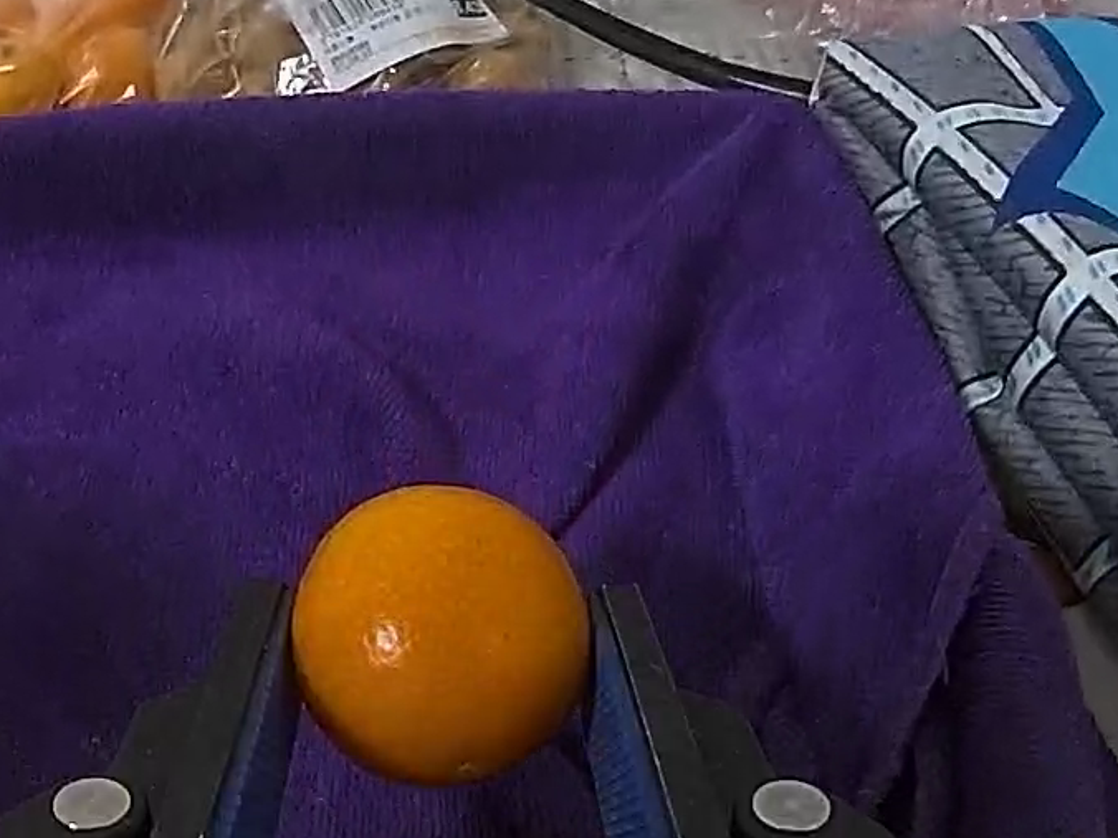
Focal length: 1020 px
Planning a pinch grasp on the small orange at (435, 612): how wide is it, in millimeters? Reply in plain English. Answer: 32 millimeters wide.
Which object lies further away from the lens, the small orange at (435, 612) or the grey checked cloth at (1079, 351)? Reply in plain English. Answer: Looks like the grey checked cloth.
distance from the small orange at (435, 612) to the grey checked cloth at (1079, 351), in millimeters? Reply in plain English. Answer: Roughly 115 millimeters in a straight line.
